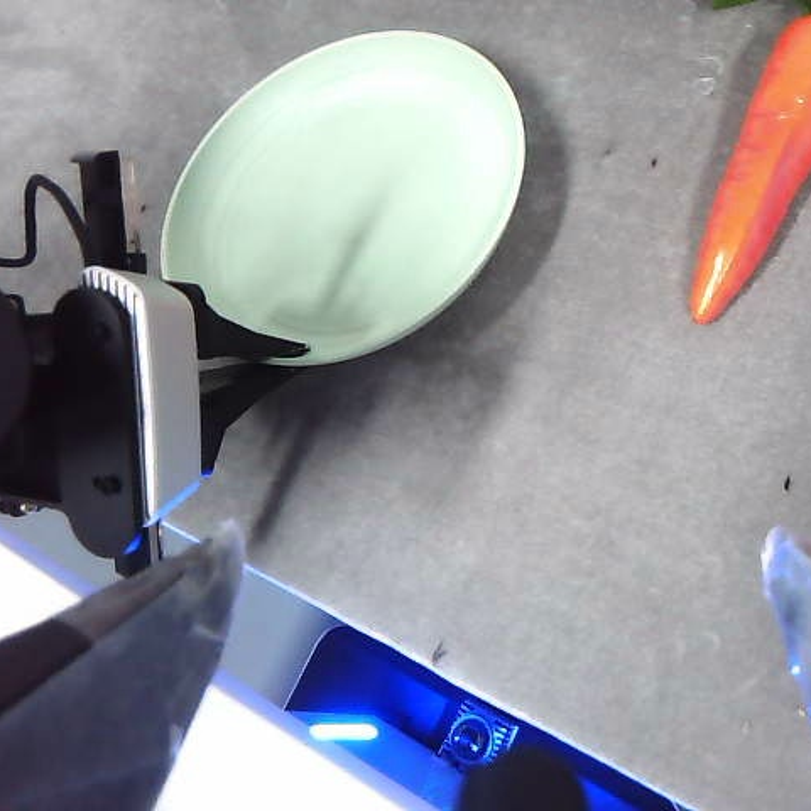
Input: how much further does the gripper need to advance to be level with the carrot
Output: 22.0 centimeters
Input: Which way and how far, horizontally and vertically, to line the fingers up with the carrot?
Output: right 11.3 centimeters, up 5.4 centimeters
